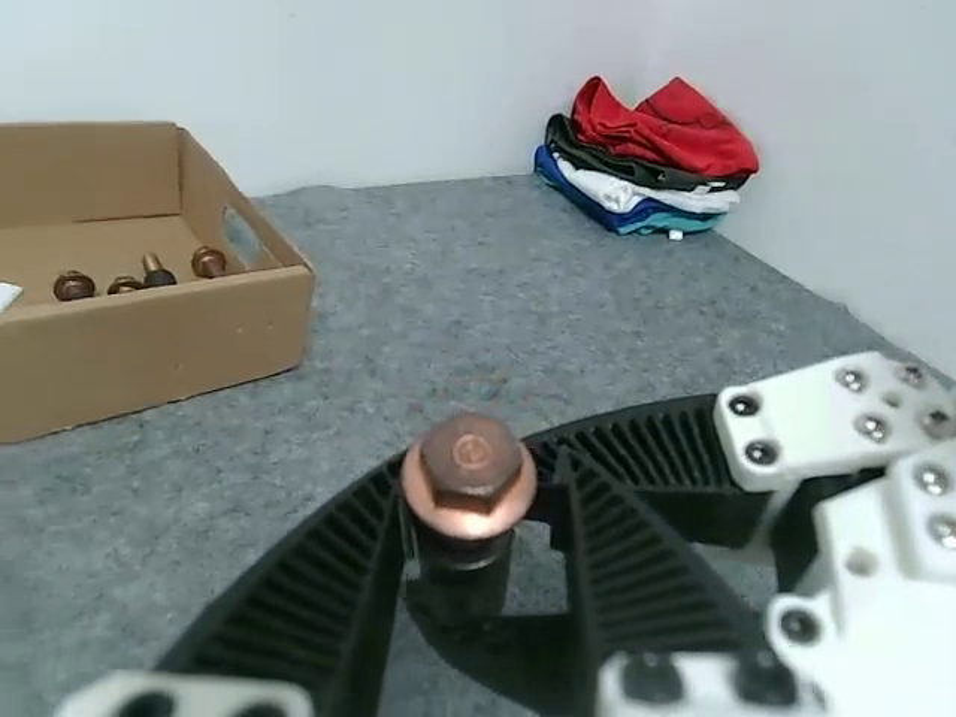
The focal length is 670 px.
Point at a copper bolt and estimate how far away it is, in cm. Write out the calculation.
Location: (469, 477)
Opposite edges: (427, 434), (512, 526)
Span in pixels = √((512 − 427)² + (526 − 434)²) = 125 px
Physical span ≈ 2.1 cm
Distance from the camera = focal length × physical span / span in pixels = 670 × 2.1 / 125 = 11.3 cm
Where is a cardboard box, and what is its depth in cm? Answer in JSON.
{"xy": [94, 194], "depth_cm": 43.6}
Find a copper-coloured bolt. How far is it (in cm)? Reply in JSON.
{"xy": [70, 287], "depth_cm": 36.9}
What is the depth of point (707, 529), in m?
0.138
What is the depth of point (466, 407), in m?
0.400
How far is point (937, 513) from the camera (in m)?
0.109
